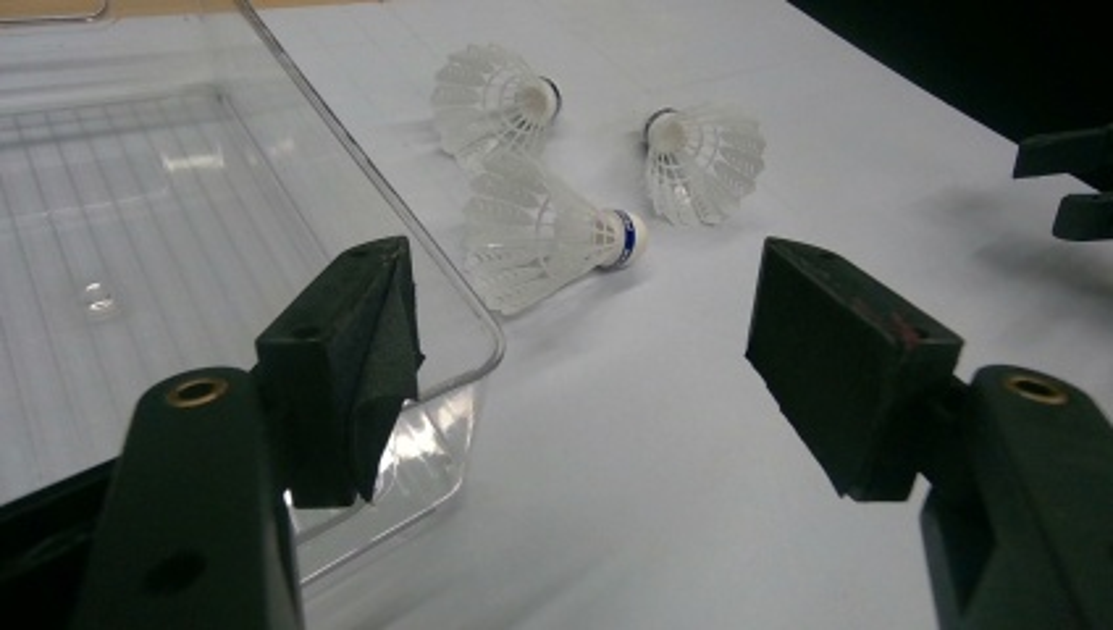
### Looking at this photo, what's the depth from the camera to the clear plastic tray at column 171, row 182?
24.1 cm

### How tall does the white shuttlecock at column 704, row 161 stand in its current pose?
4.6 cm

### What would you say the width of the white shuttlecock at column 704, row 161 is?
5.7 cm

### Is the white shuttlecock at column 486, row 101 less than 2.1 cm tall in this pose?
nope

